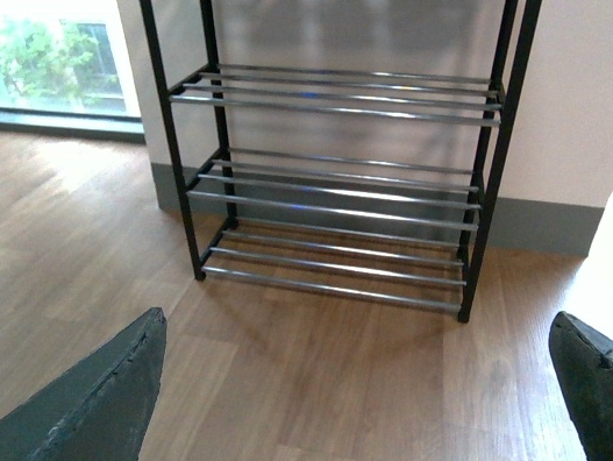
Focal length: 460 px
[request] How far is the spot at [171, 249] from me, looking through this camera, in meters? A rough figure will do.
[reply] about 0.98 meters
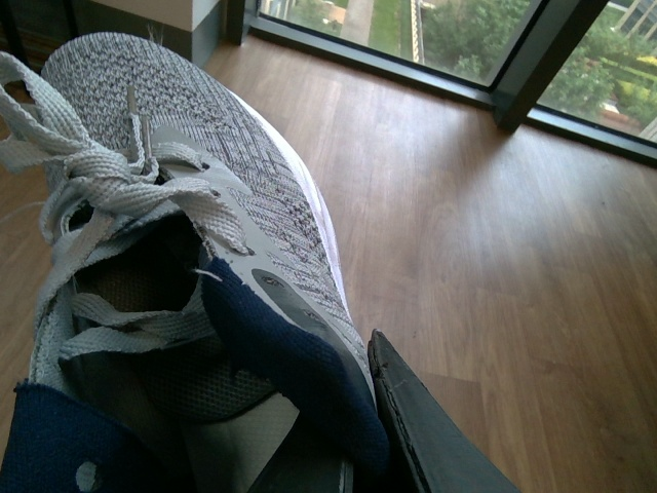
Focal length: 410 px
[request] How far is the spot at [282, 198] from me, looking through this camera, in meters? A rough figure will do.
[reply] about 0.14 meters
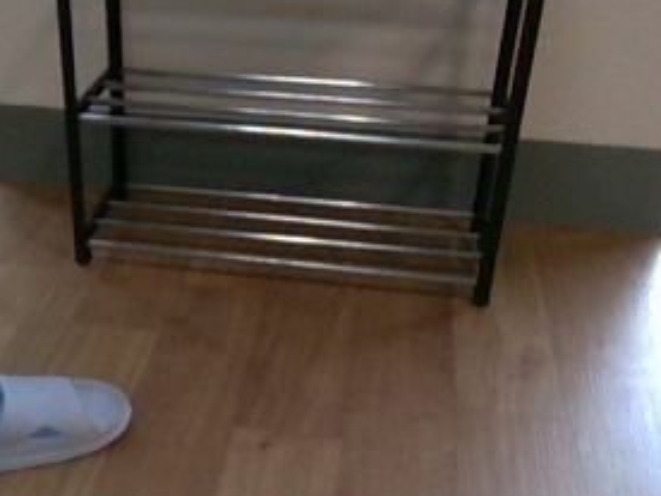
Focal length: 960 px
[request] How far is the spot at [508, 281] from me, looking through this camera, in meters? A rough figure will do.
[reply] about 1.24 meters
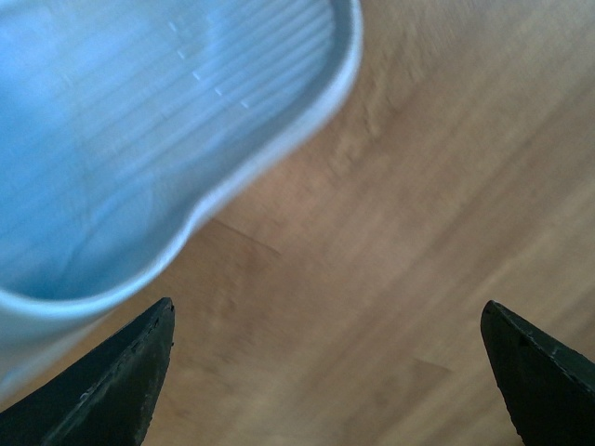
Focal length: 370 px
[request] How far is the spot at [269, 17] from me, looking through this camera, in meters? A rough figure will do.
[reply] about 0.16 meters
